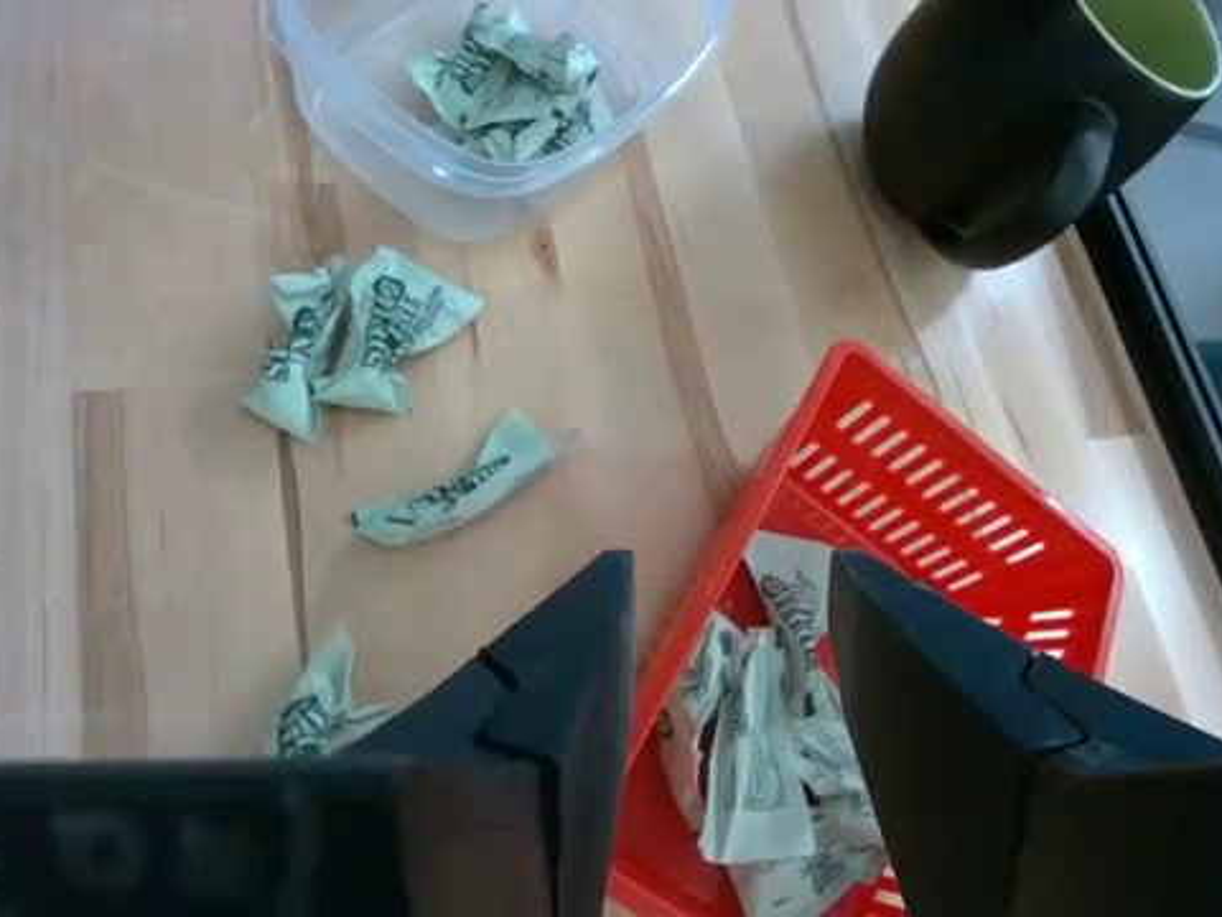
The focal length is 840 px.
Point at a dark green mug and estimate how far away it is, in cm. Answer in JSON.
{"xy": [1037, 92], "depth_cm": 27.2}
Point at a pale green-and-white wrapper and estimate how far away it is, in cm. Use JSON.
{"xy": [403, 520], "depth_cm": 20.9}
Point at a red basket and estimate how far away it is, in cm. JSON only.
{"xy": [884, 482], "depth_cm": 25.9}
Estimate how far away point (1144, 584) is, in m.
0.332
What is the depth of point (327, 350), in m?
0.216
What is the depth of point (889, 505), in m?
0.264
